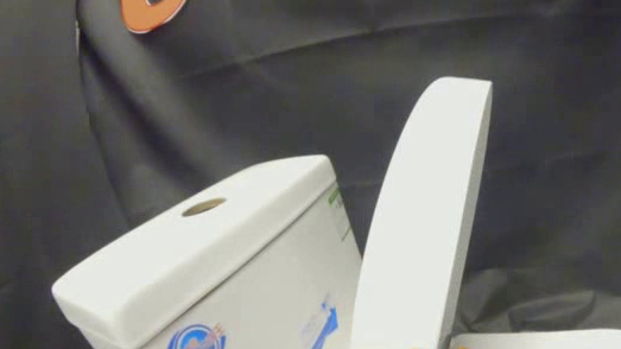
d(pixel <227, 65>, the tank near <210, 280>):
0.84 metres.
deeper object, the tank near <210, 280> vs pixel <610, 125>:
Pixel <610, 125>.
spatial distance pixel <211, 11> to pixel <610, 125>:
1.08 metres.
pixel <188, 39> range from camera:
0.99 metres.
